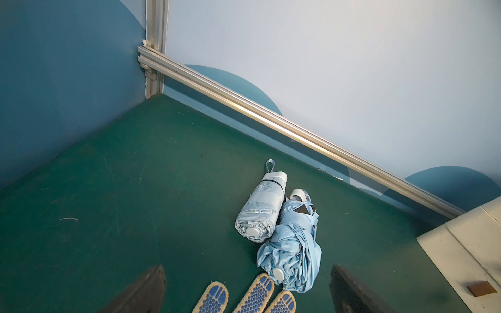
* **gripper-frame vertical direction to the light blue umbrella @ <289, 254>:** down
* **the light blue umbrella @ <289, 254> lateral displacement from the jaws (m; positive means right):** 0.059
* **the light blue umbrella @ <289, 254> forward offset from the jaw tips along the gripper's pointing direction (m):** 0.104
